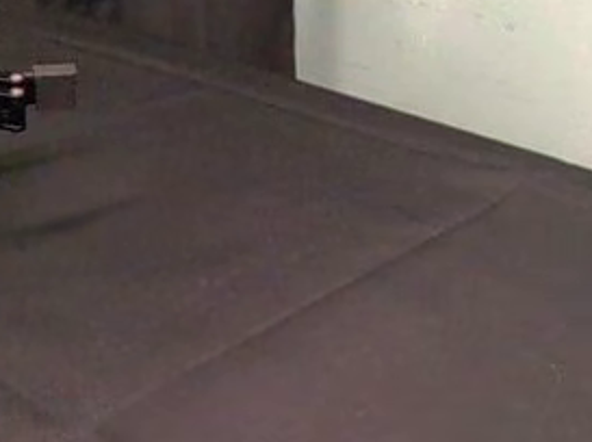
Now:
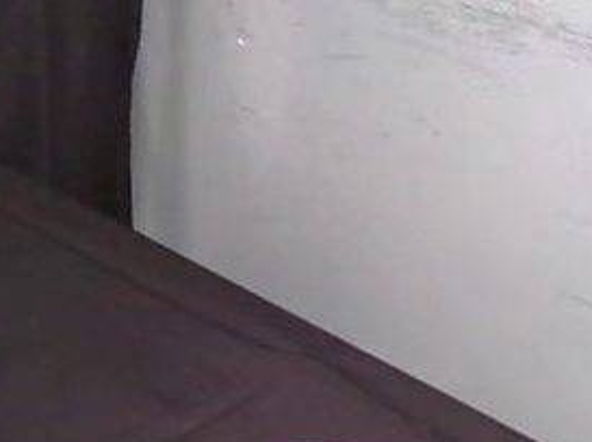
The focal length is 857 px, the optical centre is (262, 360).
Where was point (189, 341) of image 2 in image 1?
[412, 168]
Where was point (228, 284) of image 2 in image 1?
[436, 124]
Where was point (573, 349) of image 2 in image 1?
out of view
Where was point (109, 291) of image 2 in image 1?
[317, 134]
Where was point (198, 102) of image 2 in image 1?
out of view
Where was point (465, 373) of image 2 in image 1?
out of view
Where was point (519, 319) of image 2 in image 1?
out of view
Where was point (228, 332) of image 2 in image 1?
[449, 160]
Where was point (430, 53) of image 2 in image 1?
out of view
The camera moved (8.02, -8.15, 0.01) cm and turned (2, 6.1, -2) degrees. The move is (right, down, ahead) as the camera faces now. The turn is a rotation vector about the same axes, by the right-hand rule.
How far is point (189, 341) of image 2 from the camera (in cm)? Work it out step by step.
In image 1: (412, 168)
Lens distortion: small
Corrected for the turn = (412, 168) rotated by (-2, -6.1, 2) degrees = (325, 205)
Parallax in x = 325 − 189 = 136 px
Pixels from centre = 325 − 262 = 63 px
Depth = (focal length × move right − pixels from centre × move ahead) ÷ parallax = (857 × 8.02 − 63 × 0.01) ÷ 136 = (6873.14 − 0.63) ÷ 136 = 6872.51 ÷ 136 = 50.5 cm
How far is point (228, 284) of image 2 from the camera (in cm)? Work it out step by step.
In image 1: (436, 124)
Lens distortion: small
Corrected for the turn = (436, 124) rotated by (-2, -6.1, 2) degrees = (349, 164)
Parallax in x = 349 − 228 = 121 px
Pixels from centre = 349 − 262 = 87 px
Depth = (focal length × move right − pixels from centre × move ahead) ÷ parallax = (857 × 8.02 − 87 × 0.01) ÷ 121 = (6873.14 − 0.87) ÷ 121 = 6872.27 ÷ 121 = 56.8 cm
